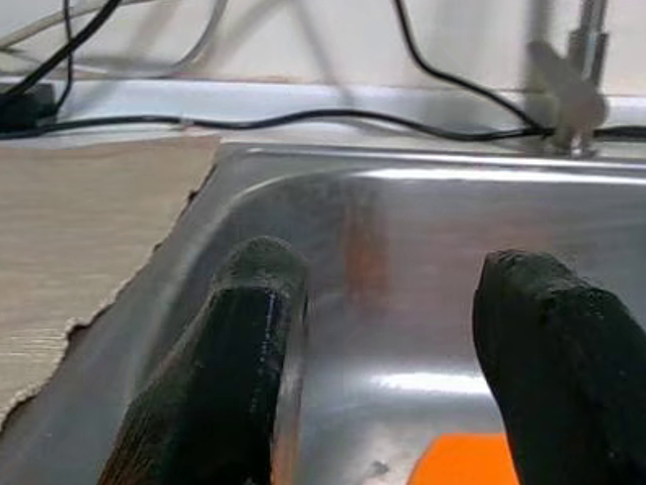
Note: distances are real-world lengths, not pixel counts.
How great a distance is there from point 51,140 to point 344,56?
23.3 cm

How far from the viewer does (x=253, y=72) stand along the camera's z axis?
53.1 cm

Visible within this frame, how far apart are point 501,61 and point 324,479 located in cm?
34.3

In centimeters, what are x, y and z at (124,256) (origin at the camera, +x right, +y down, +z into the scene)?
(-8.2, 0.5, 27.2)

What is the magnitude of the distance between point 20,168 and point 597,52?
38.9cm

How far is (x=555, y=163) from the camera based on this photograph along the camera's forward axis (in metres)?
0.452

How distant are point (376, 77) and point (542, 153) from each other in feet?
0.487

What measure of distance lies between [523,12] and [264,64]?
21.0 centimetres

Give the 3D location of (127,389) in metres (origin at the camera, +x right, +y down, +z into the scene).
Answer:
(-0.057, 0.043, 0.195)

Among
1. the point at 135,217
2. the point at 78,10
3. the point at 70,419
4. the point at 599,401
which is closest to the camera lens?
the point at 599,401

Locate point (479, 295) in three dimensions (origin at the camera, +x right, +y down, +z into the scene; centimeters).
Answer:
(2.5, 0.9, 10.6)

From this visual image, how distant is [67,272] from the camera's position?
25.6 centimetres

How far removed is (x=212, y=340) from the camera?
0.070 metres

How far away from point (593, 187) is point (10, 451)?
396 mm

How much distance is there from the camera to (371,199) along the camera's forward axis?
442mm

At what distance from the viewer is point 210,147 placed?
1.357 feet

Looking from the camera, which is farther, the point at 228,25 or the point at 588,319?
the point at 228,25

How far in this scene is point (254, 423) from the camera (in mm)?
61

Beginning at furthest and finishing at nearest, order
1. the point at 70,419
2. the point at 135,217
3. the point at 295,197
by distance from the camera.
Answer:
the point at 295,197 → the point at 135,217 → the point at 70,419

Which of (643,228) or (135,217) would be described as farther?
(643,228)

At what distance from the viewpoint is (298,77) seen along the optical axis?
0.531 metres

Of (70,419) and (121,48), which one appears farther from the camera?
(121,48)

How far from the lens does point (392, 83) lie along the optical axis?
1.738 feet
